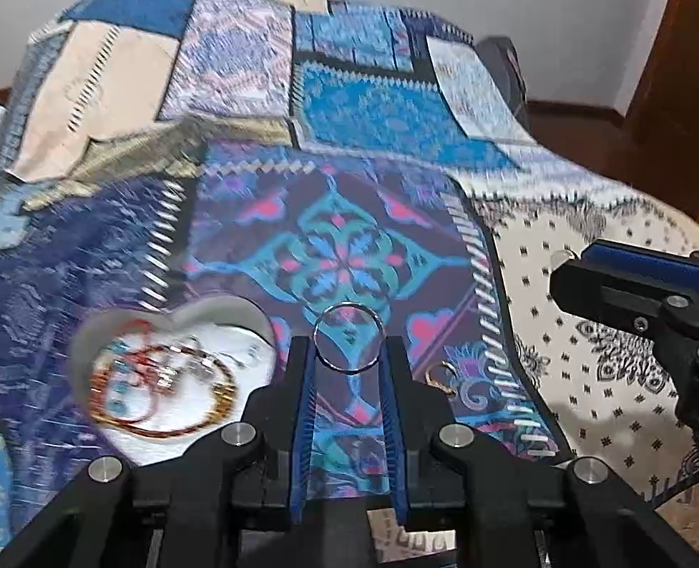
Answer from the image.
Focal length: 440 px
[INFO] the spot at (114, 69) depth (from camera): 46.5 centimeters
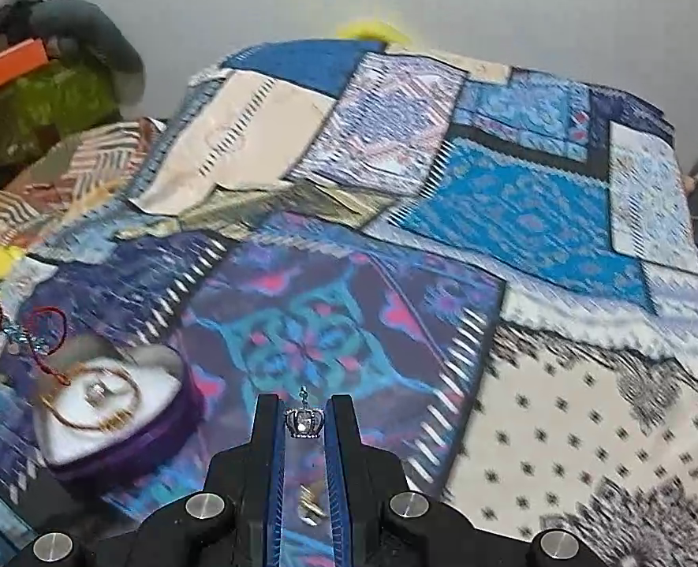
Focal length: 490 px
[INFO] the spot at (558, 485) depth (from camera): 22.7 centimeters
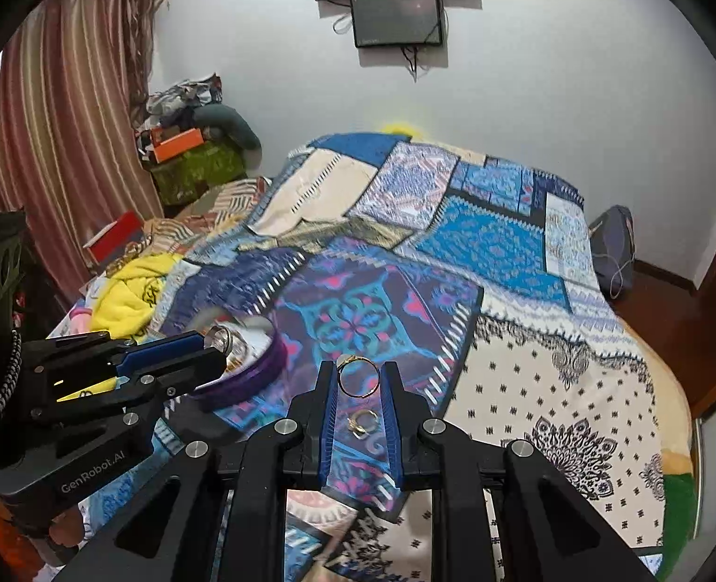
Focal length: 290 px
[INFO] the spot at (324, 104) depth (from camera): 127.1 centimeters
